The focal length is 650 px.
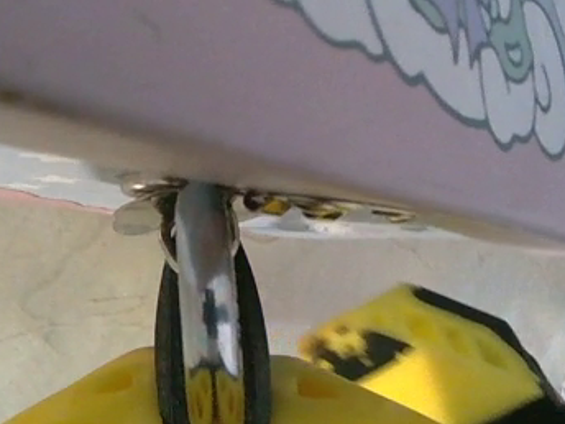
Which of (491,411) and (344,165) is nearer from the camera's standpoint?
(344,165)

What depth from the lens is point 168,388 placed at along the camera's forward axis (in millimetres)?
73

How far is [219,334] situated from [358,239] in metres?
0.203

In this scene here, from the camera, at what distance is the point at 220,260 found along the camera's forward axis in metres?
0.073

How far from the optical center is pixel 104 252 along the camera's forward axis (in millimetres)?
169

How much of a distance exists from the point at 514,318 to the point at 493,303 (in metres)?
0.050

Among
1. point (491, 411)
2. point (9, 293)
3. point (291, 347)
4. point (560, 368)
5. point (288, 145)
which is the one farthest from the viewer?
point (560, 368)

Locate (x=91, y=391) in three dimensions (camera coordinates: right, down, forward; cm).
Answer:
(-2.3, 2.2, 7.8)

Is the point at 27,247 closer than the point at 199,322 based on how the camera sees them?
No

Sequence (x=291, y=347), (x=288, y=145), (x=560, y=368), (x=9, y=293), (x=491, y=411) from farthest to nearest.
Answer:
(x=560, y=368)
(x=291, y=347)
(x=491, y=411)
(x=9, y=293)
(x=288, y=145)

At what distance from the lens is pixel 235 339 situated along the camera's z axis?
0.073 m

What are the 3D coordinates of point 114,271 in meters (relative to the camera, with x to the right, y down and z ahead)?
(-0.046, 0.016, 0.174)

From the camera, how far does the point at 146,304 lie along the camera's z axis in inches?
7.35

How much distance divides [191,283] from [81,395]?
21 millimetres

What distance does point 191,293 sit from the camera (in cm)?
7.2

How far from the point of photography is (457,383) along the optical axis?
17.1 centimetres

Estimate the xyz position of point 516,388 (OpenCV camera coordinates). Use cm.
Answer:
(5.9, 4.5, 17.5)

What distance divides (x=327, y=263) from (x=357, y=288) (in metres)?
0.029

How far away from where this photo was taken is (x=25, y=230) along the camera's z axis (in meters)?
0.149

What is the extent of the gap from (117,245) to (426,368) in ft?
0.279

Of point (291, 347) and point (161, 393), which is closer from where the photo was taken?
point (161, 393)

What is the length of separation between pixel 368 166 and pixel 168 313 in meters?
0.031

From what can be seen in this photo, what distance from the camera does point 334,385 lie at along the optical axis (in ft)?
0.272
